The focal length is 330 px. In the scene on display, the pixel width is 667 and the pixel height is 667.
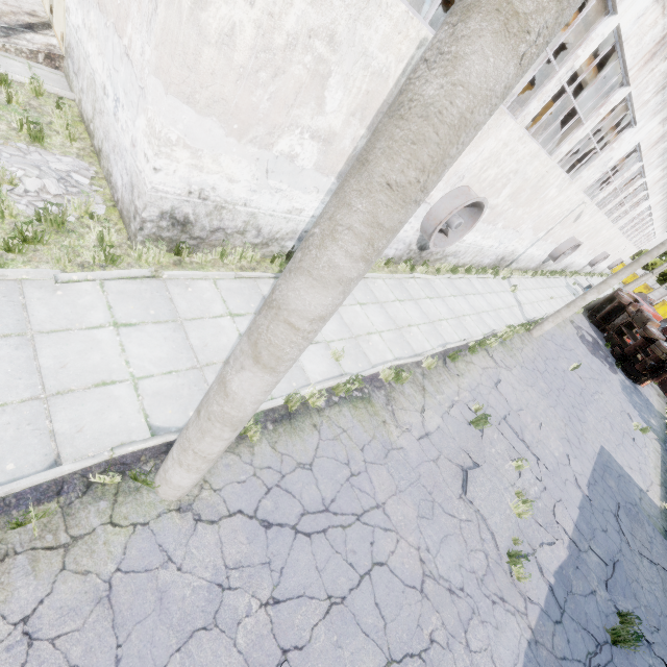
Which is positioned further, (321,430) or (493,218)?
(493,218)

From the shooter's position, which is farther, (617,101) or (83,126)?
(617,101)

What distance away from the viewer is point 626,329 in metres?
23.6

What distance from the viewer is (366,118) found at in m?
6.54

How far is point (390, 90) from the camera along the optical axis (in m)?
6.30

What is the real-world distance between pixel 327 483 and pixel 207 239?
17.6 ft

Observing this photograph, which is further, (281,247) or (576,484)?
(576,484)

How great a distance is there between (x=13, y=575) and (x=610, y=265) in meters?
64.5

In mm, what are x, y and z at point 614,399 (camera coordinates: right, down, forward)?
(14344, 3380, 17031)

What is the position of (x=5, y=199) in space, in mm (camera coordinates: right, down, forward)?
(-5202, -2125, 5293)

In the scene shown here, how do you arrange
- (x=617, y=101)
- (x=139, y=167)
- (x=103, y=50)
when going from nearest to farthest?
(x=139, y=167) → (x=103, y=50) → (x=617, y=101)

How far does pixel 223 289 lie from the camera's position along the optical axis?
7.02 m

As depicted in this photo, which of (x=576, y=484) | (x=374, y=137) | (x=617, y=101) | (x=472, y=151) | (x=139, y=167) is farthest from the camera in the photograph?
(x=617, y=101)

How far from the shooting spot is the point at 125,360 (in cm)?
504

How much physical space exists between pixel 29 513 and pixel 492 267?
21.0 m

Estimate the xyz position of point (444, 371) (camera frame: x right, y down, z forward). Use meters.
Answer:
(3.26, 1.12, 9.79)

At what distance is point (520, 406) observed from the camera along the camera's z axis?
11008mm

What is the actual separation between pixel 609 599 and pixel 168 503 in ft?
32.3

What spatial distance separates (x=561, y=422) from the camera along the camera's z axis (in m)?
12.0

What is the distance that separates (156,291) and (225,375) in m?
4.35

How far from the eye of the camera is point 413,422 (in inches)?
301

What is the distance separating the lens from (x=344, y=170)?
24.2 feet

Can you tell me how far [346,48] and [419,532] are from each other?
821 cm
